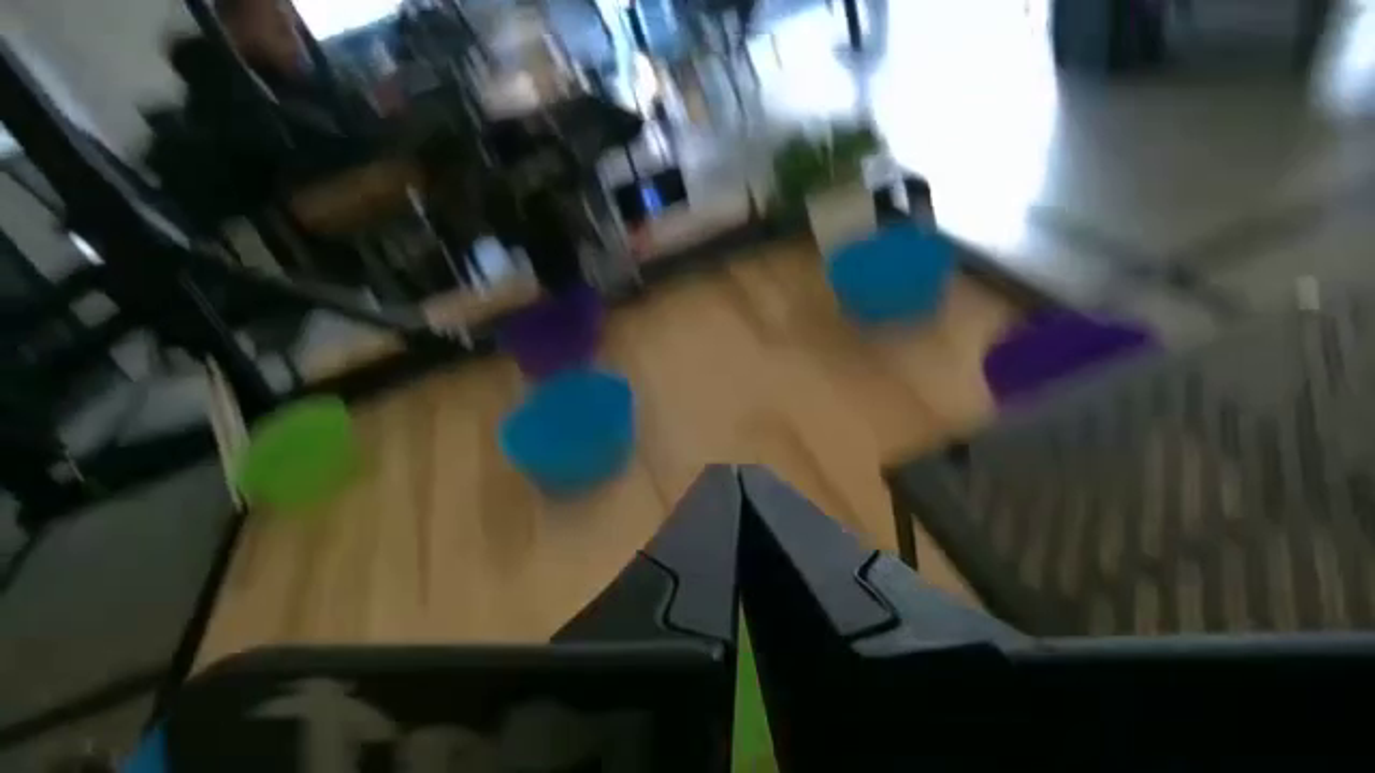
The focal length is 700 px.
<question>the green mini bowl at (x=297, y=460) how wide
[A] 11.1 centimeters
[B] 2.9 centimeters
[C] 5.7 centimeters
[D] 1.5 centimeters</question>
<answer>A</answer>
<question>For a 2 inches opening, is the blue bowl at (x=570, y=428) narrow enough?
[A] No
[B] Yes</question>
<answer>A</answer>
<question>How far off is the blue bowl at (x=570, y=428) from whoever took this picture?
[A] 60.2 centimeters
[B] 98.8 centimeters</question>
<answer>A</answer>
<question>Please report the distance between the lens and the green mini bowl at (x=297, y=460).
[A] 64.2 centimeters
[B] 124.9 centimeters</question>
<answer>A</answer>
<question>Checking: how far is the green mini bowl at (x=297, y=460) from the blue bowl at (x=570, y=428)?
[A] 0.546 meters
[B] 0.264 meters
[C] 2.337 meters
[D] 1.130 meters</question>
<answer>B</answer>
